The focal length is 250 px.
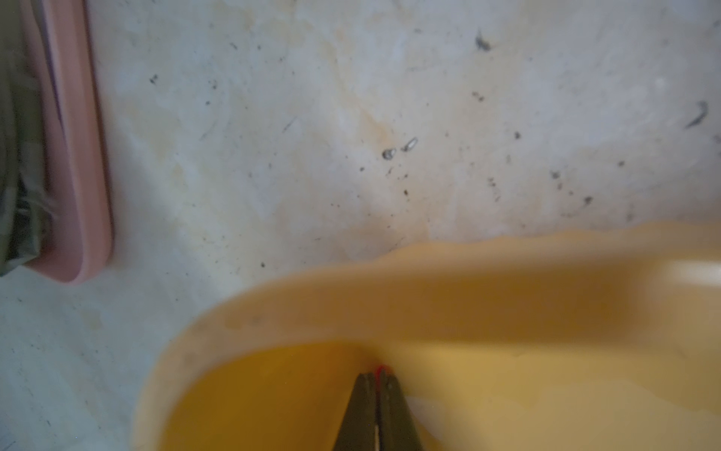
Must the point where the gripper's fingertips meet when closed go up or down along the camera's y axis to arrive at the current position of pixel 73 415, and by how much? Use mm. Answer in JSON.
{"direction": "down", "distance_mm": 76}

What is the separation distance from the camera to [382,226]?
0.085 meters

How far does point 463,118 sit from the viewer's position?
2.82 inches

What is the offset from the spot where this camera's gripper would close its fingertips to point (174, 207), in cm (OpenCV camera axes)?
(-8.7, -6.3, 1.7)

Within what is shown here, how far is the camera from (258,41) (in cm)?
8.5

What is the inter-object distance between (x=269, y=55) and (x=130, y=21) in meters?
0.066

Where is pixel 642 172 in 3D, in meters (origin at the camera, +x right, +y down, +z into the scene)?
(0.068, -0.015, 0.062)

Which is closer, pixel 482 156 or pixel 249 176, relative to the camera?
pixel 482 156

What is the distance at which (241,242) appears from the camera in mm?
105

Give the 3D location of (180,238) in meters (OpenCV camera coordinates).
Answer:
(-0.086, 0.001, 0.116)

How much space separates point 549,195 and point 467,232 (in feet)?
0.075

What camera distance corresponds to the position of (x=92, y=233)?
124 millimetres

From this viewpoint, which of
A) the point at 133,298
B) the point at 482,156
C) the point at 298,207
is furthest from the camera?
the point at 133,298

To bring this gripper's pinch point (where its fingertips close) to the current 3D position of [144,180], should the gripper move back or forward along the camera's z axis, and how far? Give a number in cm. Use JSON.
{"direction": "forward", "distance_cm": 2.0}

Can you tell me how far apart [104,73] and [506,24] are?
156mm

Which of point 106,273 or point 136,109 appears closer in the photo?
point 136,109

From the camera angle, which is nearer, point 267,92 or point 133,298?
point 267,92

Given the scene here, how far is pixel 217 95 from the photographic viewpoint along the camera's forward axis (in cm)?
9.4

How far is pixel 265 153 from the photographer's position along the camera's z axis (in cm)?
9.3

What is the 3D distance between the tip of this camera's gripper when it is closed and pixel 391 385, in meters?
0.014

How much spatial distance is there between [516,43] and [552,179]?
0.034 metres

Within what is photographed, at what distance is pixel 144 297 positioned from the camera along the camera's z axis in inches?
5.23

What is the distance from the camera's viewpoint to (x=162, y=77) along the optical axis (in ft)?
0.329

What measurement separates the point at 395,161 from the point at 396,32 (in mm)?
33

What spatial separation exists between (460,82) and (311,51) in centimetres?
4.8

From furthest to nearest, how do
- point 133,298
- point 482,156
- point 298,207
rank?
point 133,298, point 298,207, point 482,156

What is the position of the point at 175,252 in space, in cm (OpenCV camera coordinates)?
(-9.1, 0.7, 11.8)
